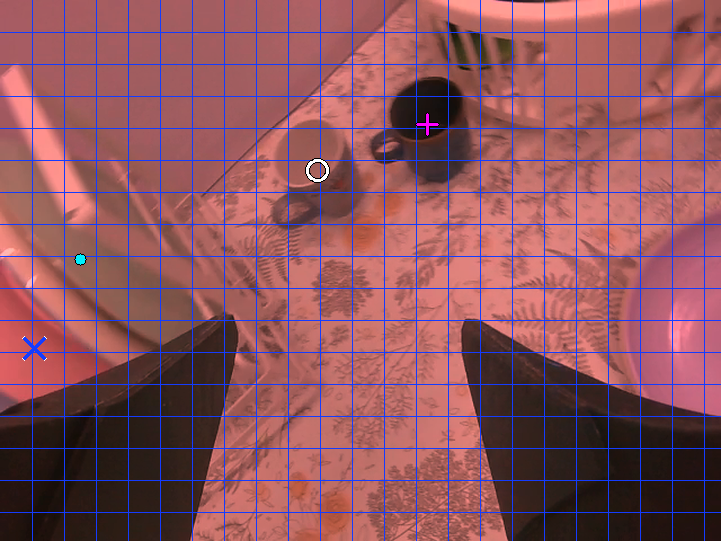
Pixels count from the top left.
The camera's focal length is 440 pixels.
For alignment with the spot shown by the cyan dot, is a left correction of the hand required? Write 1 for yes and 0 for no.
1
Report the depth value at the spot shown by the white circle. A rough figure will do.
Approximately 39 centimeters
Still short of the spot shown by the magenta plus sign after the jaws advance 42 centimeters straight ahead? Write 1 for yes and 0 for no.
0
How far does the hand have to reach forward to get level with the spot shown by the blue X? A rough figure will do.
Approximately 5 centimeters
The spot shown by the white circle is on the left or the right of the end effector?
Left
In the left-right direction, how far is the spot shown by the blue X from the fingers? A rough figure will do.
Left 18 centimeters
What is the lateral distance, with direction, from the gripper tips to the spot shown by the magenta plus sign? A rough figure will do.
Right 7 centimeters
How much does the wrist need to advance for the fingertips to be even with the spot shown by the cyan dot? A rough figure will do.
Approximately 8 centimeters
